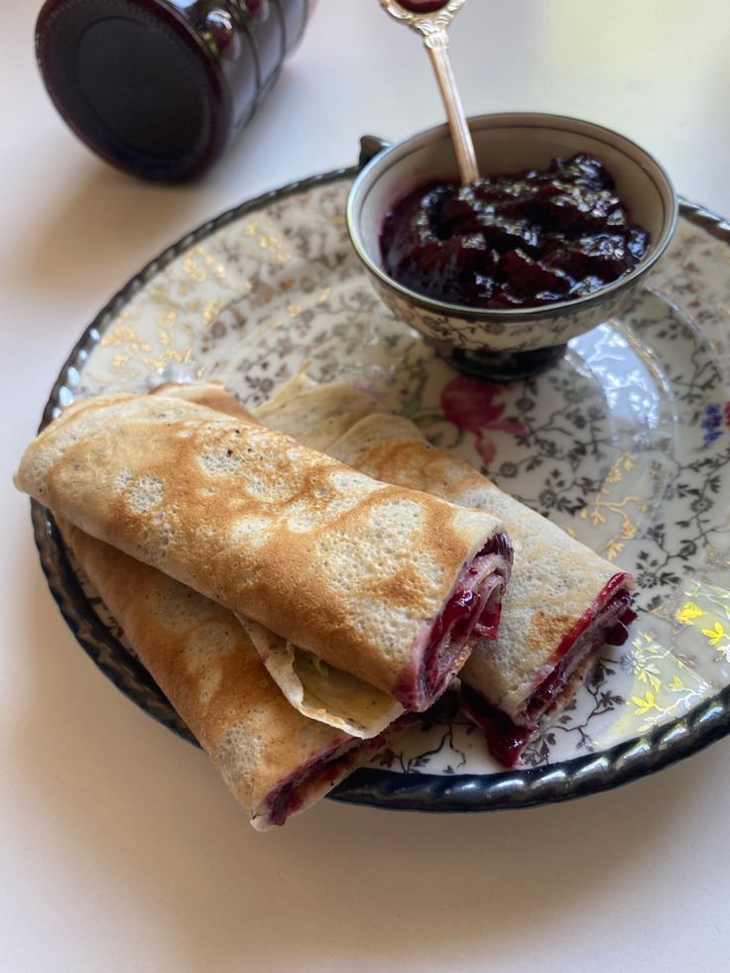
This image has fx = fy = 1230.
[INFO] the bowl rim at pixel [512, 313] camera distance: 0.33 metres.
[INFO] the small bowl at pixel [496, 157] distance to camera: 0.38 metres.
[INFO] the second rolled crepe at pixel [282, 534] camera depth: 0.30 metres.
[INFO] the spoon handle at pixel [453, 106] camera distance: 0.37 metres.
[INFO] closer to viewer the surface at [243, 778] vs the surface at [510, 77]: The surface at [243, 778].
